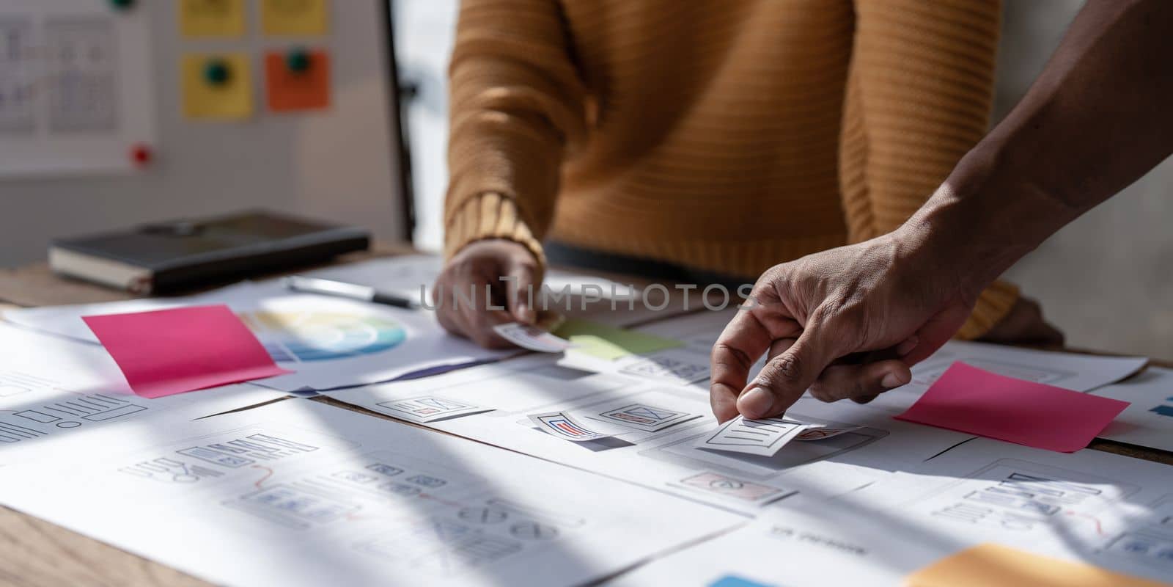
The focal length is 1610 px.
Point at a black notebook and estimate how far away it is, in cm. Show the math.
Position in the image: (202, 252)
Edges: (50, 265), (369, 238)
Size in the image = √((369 − 50)² + (265 − 238)²) = 320 px
Actual size ≈ 22.7 cm
Depth = focal length × actual size / size in the image = 1610 × 22.7 / 320 = 114.2 cm
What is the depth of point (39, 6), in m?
1.494
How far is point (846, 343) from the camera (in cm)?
78.8
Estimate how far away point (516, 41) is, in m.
1.119
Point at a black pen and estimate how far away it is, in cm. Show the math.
Position in the image: (347, 291)
Edges: (285, 279), (419, 304)
Size in the image = √((419 − 285)² + (304 − 279)²) = 136 px
Actual size ≈ 9.0 cm
Depth = focal length × actual size / size in the image = 1610 × 9.0 / 136 = 106.5 cm
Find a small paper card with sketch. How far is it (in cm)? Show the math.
Position in the image: (431, 409)
Edges: (377, 404), (492, 409)
Size in the image = √((492 − 377)² + (409 − 404)²) = 115 px
Actual size ≈ 5.7 cm
Depth = focal length × actual size / size in the image = 1610 × 5.7 / 115 = 79.8 cm
